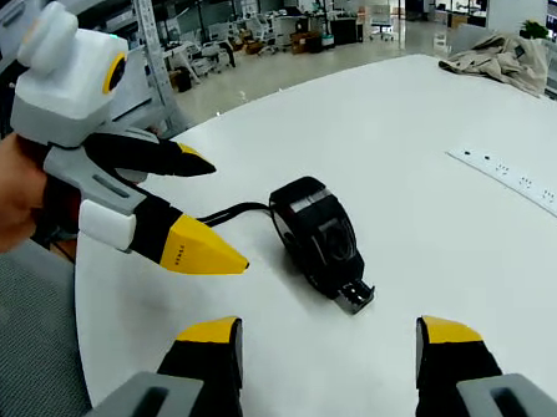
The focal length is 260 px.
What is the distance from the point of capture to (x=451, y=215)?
249mm

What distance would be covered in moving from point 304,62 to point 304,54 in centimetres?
64.3

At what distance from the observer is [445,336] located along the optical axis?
0.077 meters

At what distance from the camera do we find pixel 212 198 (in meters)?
0.363

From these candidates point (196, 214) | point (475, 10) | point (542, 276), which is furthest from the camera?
point (475, 10)

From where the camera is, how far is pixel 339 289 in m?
0.210

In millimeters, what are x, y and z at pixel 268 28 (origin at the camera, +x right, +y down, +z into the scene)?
(-375, -3586, 4412)

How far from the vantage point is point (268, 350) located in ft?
0.656

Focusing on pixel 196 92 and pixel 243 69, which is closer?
pixel 196 92

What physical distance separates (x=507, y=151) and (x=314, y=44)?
4.641 metres

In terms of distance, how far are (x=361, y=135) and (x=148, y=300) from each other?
0.388m

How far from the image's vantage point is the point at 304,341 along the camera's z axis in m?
0.199

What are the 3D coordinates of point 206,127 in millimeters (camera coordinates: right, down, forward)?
(-165, -174, 551)

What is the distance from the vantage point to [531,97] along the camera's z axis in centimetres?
43.6

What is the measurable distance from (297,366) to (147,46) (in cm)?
101.8

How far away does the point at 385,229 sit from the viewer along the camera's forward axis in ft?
0.854

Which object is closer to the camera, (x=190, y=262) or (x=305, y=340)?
(x=190, y=262)

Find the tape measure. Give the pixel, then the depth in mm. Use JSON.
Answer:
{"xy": [320, 244], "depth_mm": 188}
